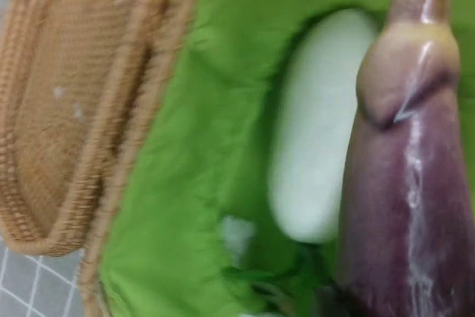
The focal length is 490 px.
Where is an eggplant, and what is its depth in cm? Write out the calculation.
Location: (407, 217)
Edges: (342, 209), (468, 192)
Size in pixels = √((468 - 342)² + (209 - 192)²) = 127 px
Actual size ≈ 2.6 cm
Depth = focal length × actual size / size in pixels = 490 × 2.6 / 127 = 10.0 cm
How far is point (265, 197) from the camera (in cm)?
31.3
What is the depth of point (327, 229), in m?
0.262
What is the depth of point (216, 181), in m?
0.305
